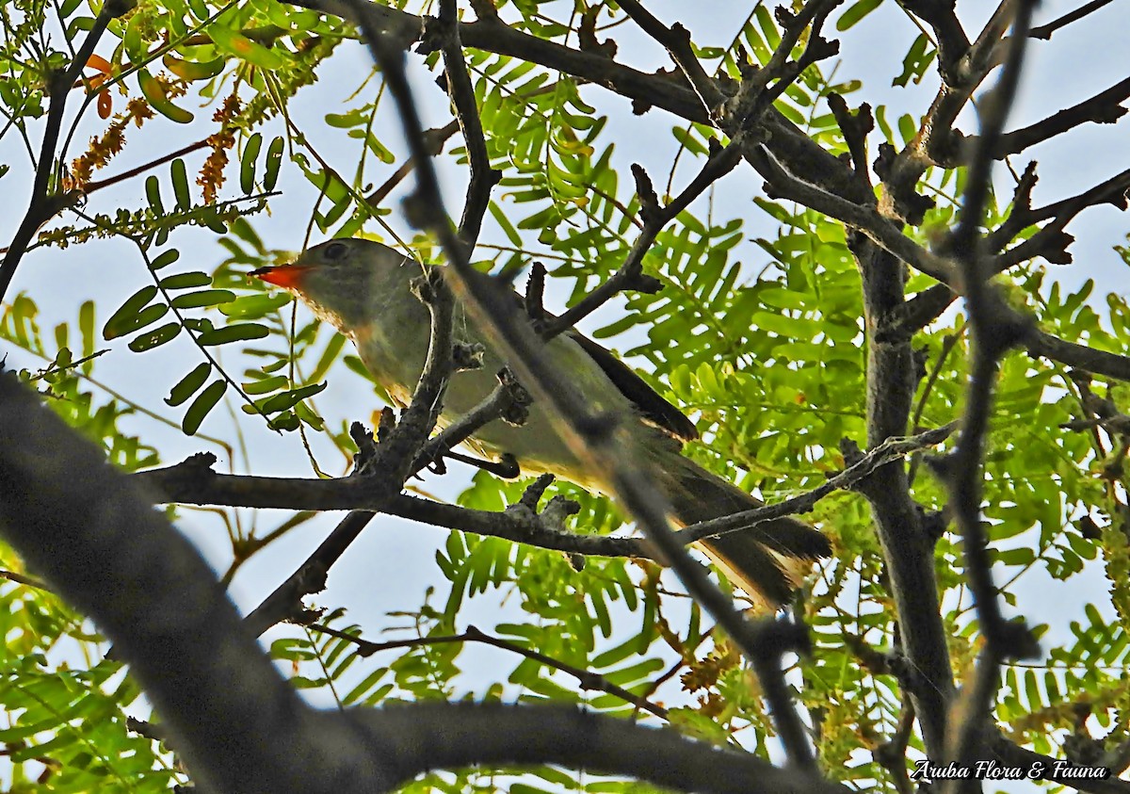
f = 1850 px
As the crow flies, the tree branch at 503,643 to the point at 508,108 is 0.141 metres.
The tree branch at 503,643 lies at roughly 0.484 metres from the camera.
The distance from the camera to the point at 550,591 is 0.503 metres.
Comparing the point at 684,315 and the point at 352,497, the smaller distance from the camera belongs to the point at 352,497.
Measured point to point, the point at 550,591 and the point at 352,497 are 0.131 metres apart.
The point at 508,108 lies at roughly 0.488 metres from the camera.
